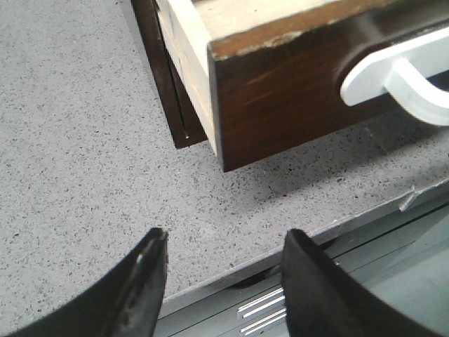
Which way and how far, horizontally and vertically, to line the fingers up with the drawer at column 280, row 105? Roughly is fine.
Answer:
Right by 0.02 metres, then up by 0.04 metres
How far away does the drawer at column 280, row 105 sit from the point where this was shot? Roughly is fine.
Answer:
0.14 metres
